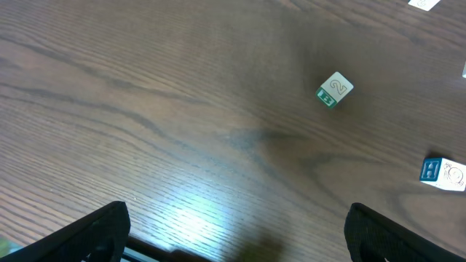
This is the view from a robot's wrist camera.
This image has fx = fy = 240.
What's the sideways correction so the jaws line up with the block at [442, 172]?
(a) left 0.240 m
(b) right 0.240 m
b

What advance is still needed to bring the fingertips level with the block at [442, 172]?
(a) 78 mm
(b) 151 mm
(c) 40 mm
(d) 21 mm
b

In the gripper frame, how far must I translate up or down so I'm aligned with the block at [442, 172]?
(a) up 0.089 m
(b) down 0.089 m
b

